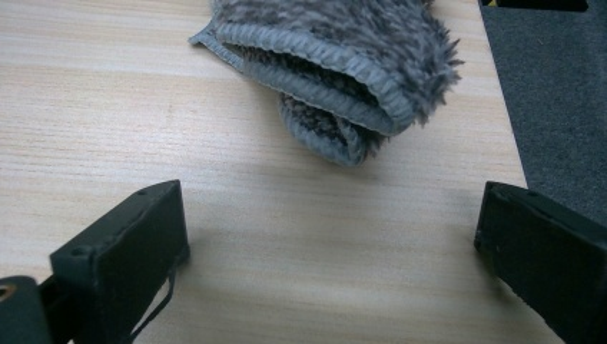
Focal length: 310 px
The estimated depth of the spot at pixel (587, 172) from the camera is 0.804 m.
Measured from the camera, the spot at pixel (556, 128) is 0.874 m away.
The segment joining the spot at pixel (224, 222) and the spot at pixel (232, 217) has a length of 0.003 m.
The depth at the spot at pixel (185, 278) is 0.094 m.
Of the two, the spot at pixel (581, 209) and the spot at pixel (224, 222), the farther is the spot at pixel (581, 209).
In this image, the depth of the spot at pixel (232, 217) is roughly 0.103 m.
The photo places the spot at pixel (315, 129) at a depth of 0.085 m.
